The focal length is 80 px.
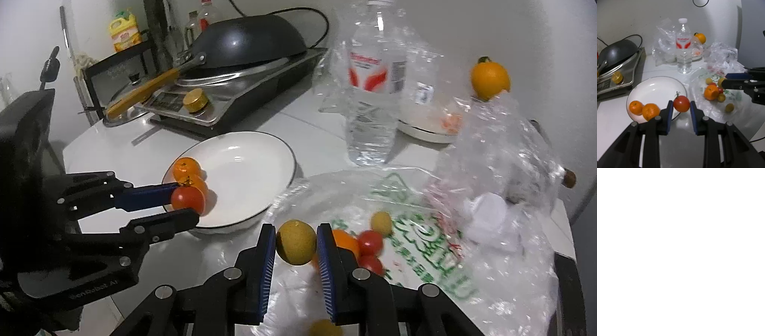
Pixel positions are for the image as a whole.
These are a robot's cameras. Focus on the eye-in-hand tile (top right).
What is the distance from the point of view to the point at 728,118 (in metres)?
0.168

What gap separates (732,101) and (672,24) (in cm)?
47.7

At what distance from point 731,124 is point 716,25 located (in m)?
0.803

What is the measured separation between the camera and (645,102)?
21.7cm

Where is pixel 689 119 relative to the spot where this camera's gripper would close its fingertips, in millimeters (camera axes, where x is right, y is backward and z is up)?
(20, -49, -54)

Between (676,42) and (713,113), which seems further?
(676,42)

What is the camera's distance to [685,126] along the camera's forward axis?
16.8cm

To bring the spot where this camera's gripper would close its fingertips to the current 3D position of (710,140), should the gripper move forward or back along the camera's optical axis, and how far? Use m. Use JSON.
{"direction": "back", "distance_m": 0.083}

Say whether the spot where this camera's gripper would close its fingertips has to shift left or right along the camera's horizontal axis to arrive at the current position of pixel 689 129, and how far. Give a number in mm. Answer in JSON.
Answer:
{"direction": "right", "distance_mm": 19}

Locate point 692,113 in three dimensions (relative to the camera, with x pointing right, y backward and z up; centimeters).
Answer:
(1.4, -9.7, -3.8)

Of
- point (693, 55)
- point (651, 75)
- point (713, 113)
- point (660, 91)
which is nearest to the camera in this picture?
point (713, 113)

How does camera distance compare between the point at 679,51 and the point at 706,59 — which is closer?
the point at 679,51

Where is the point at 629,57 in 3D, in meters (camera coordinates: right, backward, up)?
(-0.244, -0.306, 0.125)

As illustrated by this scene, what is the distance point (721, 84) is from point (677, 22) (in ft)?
1.922

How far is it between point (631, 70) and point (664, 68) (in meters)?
0.175

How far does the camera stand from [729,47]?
0.271m

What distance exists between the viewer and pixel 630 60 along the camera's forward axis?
29.5cm

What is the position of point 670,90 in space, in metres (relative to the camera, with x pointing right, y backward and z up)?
(-0.034, -0.250, -0.022)

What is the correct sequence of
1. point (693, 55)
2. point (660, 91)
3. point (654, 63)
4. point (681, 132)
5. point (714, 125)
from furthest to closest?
point (654, 63) > point (693, 55) > point (660, 91) > point (681, 132) > point (714, 125)

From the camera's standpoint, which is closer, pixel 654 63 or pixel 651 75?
pixel 651 75

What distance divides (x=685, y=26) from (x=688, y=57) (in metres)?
0.125

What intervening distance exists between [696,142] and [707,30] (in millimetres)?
759

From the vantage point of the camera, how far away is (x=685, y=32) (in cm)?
23.7

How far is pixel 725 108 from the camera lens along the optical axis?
0.183 meters

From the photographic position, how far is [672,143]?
13.7 cm

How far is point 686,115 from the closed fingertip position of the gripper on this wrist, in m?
0.076

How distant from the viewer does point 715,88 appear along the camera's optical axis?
0.692 feet
